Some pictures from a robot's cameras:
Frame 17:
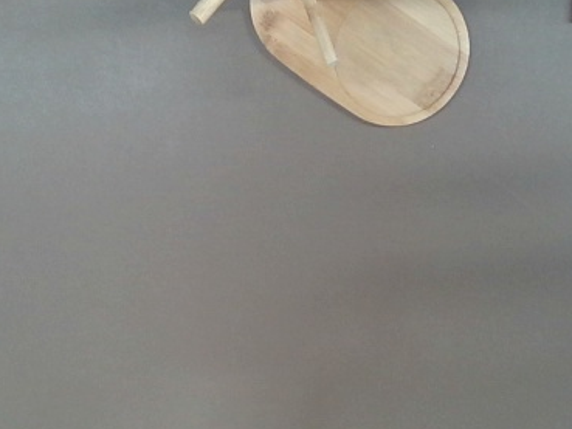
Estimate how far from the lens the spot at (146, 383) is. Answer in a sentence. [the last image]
The z-distance from the camera to the spot at (146, 383) is 645 mm.

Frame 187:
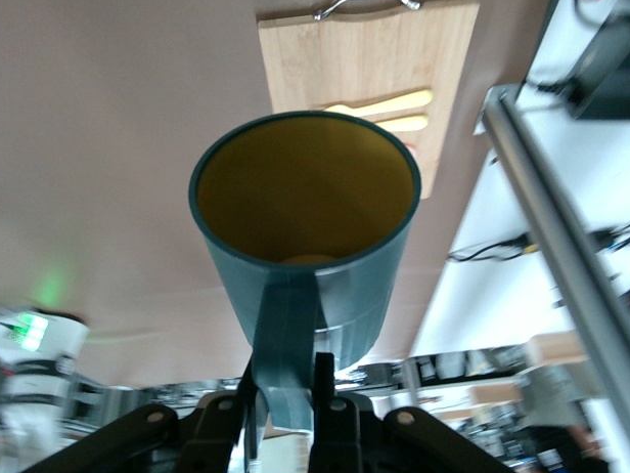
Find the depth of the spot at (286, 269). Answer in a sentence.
The distance from the camera to the spot at (286, 269) comes out to 122 mm.

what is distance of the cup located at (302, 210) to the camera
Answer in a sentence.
Relative to the camera, the cup located at (302, 210) sits at a depth of 202 mm.

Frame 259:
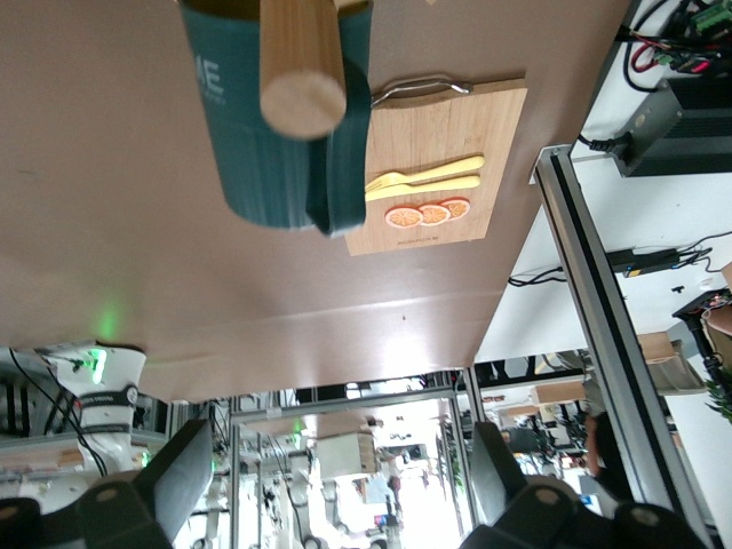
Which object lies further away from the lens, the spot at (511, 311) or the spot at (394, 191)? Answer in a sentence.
In this photo, of the spot at (511, 311) and the spot at (394, 191), the more distant one is the spot at (511, 311).

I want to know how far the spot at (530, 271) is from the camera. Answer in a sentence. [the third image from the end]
Along the camera's viewing axis, the spot at (530, 271) is 627 mm out.

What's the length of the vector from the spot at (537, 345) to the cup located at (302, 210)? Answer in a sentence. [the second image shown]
The straight-line distance between the spot at (537, 345) and the cup located at (302, 210) is 1608 mm.

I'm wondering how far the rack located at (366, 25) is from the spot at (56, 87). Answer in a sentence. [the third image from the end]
The straight-line distance between the spot at (56, 87) and the rack located at (366, 25) is 307 mm.

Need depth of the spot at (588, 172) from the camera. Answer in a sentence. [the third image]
In camera coordinates, the spot at (588, 172) has a depth of 669 mm.

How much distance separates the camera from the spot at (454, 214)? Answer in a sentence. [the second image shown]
The spot at (454, 214) sits 765 mm from the camera.

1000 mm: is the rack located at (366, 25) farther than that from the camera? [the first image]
no

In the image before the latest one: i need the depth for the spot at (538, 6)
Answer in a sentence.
The spot at (538, 6) sits 445 mm from the camera.

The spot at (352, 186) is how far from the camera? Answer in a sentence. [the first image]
The camera depth at the spot at (352, 186) is 611 mm.

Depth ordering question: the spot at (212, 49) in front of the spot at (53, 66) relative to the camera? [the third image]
yes

